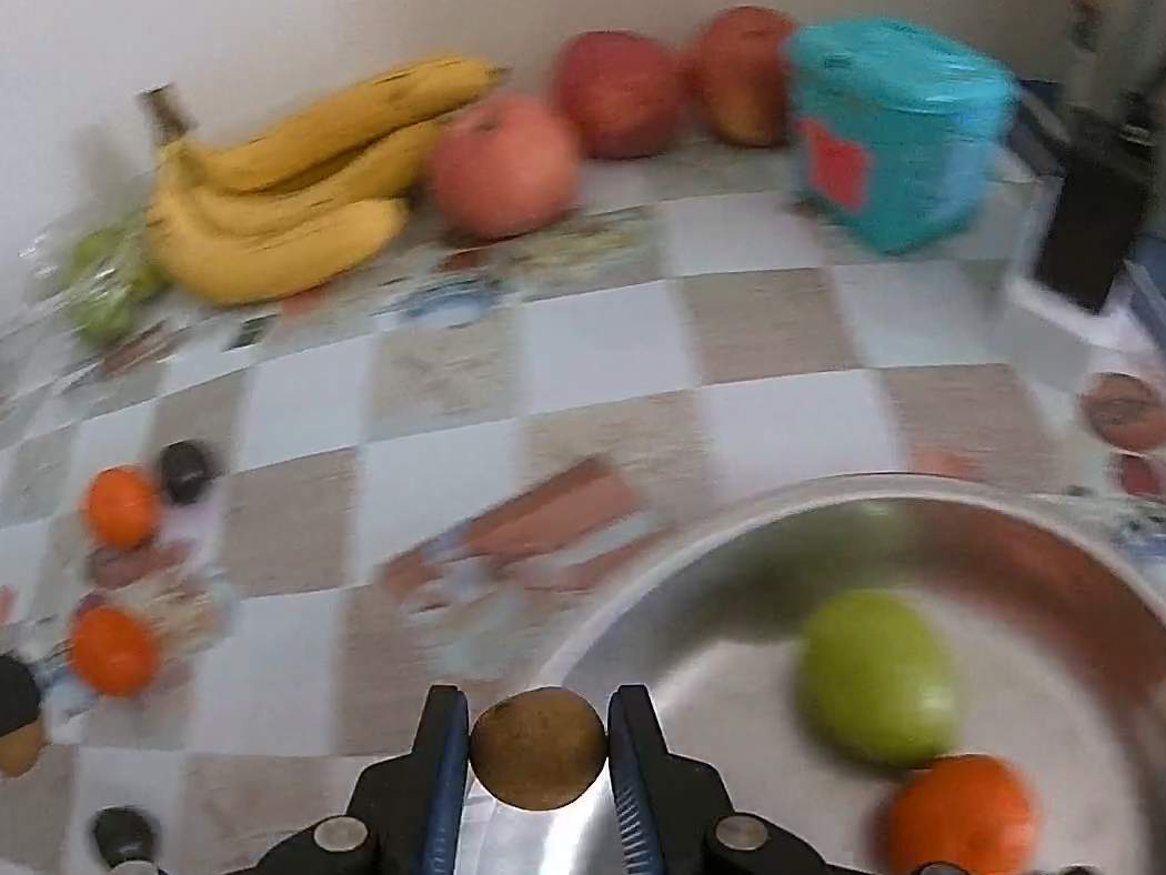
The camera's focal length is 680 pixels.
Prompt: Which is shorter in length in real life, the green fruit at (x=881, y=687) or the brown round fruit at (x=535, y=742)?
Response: brown round fruit

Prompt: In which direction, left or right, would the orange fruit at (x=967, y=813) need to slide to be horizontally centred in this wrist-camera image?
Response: left

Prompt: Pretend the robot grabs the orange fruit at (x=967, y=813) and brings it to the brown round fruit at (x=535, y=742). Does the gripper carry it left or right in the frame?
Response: left

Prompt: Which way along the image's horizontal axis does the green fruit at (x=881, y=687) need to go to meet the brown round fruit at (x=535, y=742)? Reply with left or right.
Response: left

